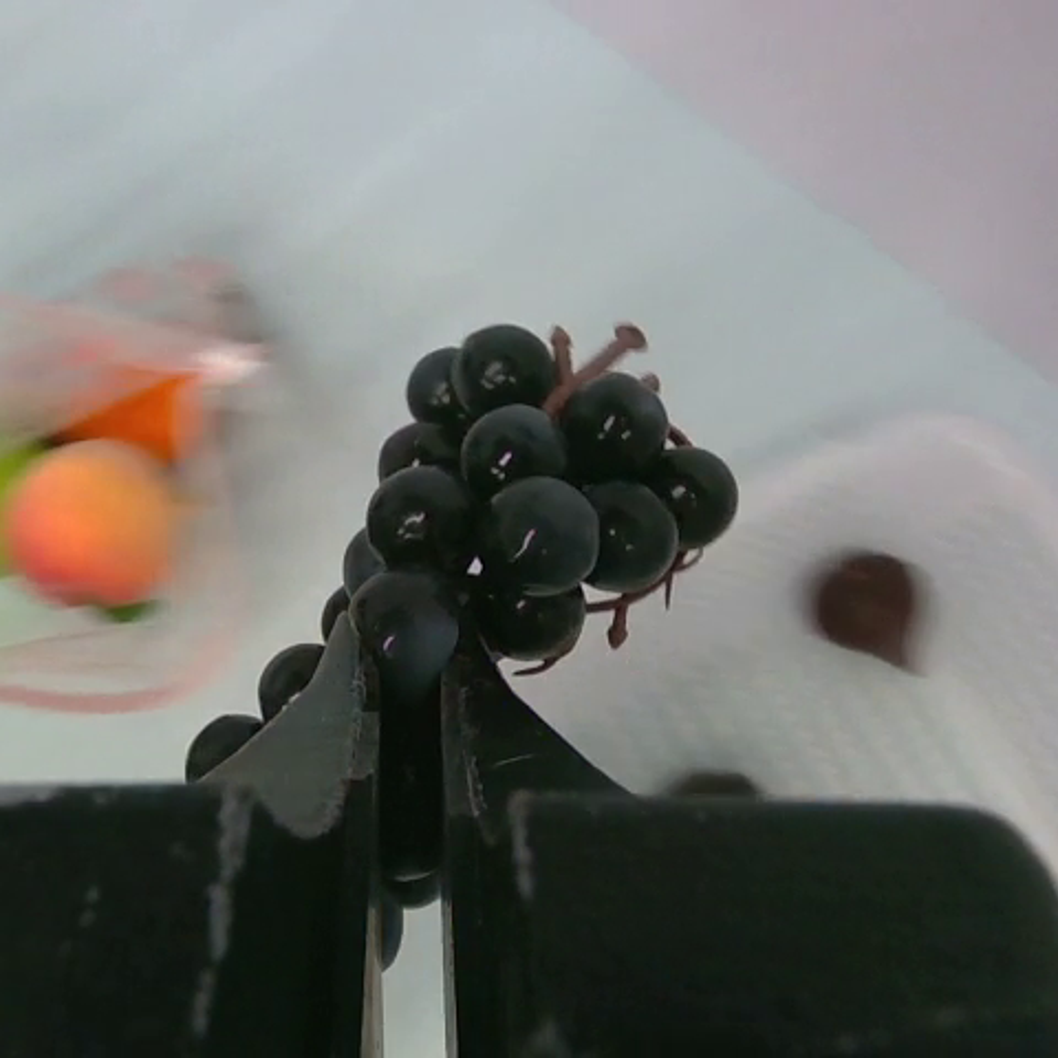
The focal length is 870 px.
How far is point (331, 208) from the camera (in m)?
0.548
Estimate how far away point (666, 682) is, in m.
0.431
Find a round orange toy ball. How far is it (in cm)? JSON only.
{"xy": [93, 512], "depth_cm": 38.1}
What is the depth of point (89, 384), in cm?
52.1
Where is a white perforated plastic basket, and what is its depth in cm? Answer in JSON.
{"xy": [719, 682], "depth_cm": 42.8}
